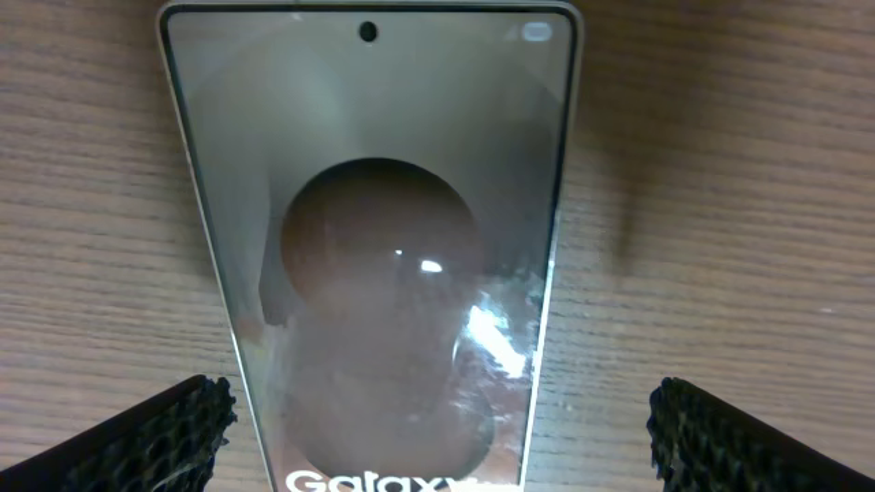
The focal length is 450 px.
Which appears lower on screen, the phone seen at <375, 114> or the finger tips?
The finger tips.
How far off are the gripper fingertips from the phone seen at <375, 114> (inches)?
2.4 in.
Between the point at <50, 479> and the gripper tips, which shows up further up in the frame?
The gripper tips.
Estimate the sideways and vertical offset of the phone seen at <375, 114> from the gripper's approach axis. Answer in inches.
Left: 0.5 in; up: 2.2 in.
